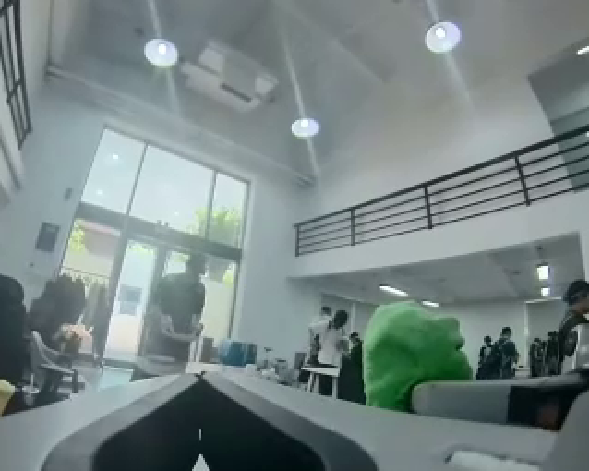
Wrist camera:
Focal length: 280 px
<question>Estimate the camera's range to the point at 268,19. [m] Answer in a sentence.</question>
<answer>Seen from the camera, the point at 268,19 lies at a depth of 3.93 meters.</answer>
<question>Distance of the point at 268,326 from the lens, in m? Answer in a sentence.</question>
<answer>The point at 268,326 sits 5.54 meters from the camera.</answer>
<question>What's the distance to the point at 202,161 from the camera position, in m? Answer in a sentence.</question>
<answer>The z-distance from the camera to the point at 202,161 is 5.38 meters.</answer>
